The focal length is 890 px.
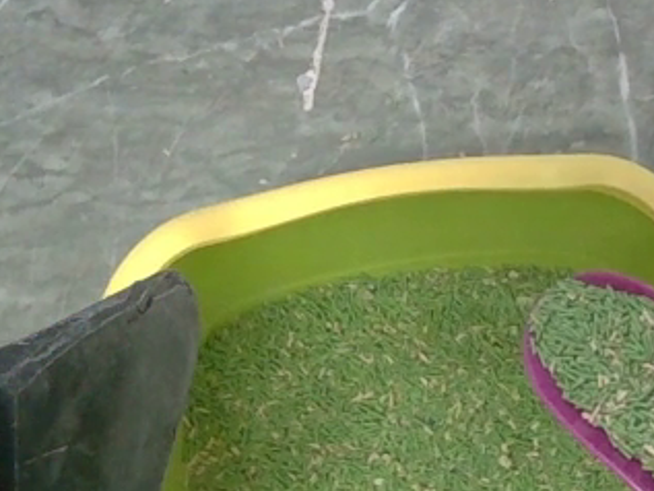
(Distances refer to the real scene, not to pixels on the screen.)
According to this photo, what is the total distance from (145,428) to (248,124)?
404mm

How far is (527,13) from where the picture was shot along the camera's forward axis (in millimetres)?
532

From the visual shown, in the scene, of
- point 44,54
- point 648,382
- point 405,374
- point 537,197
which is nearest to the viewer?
point 648,382

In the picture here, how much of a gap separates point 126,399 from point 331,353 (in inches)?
13.15

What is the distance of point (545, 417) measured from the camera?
439 millimetres

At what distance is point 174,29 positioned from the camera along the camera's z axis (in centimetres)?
55.3

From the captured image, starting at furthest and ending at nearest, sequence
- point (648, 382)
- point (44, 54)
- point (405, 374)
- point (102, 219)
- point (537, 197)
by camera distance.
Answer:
point (44, 54)
point (102, 219)
point (405, 374)
point (537, 197)
point (648, 382)

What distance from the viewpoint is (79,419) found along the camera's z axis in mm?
114

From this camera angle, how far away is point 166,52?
21.58 inches

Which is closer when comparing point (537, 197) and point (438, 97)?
point (537, 197)

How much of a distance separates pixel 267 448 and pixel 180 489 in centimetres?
4.4

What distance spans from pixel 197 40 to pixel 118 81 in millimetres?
51

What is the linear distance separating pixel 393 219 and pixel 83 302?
0.18 m

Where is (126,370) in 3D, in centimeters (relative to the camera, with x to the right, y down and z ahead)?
(-2.6, 1.7, 12.8)

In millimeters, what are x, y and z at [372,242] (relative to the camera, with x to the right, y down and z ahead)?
(24, -2, 447)

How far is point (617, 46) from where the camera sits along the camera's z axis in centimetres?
51.9

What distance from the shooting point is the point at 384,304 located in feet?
1.54

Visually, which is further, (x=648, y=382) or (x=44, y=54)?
(x=44, y=54)

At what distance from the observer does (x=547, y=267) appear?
469 millimetres

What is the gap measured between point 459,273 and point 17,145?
0.26 meters

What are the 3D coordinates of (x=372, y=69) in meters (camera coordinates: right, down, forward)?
(0.028, -0.105, 0.531)

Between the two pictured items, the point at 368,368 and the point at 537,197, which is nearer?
the point at 537,197

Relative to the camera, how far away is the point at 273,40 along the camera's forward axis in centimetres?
54.4
